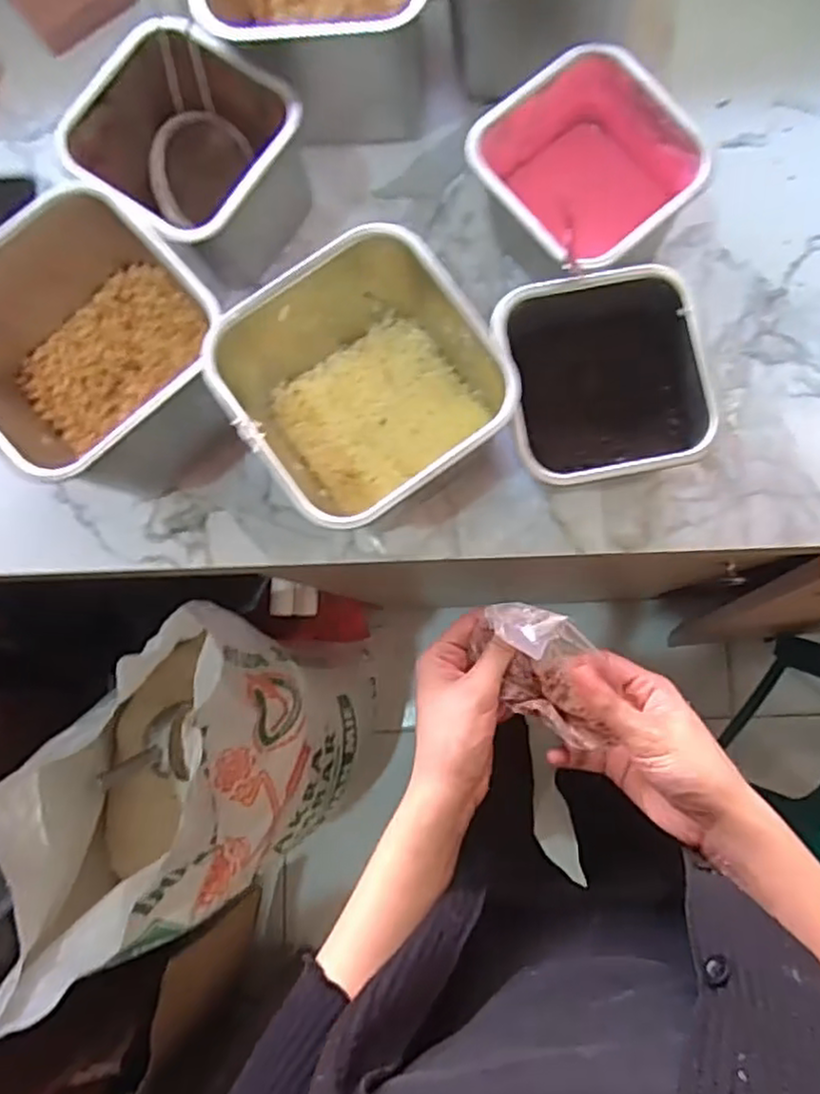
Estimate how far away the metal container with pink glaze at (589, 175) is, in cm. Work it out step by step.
Edge pixels: (500, 248), (681, 110)
Actual size ≈ 14.8 cm
Size in pixels = √((681 - 500)² + (248 - 110)²) = 228 px
Focal length ≈ 700 px
Distance = focal length × actual size / size in pixels = 700 × 14.8 / 228 = 45.4 cm
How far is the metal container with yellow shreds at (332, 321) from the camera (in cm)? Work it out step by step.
Edge pixels: (250, 449), (466, 295)
Actual size ≈ 16.2 cm
Size in pixels = √((466 - 250)² + (449 - 295)²) = 265 px
Distance = focal length × actual size / size in pixels = 700 × 16.2 / 265 = 42.8 cm
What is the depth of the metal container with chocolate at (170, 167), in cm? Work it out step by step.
Edge pixels: (99, 70), (302, 224)
Actual size ≈ 16.7 cm
Size in pixels = √((302 - 99)² + (224 - 70)²) = 255 px
Distance = focal length × actual size / size in pixels = 700 × 16.7 / 255 = 45.8 cm
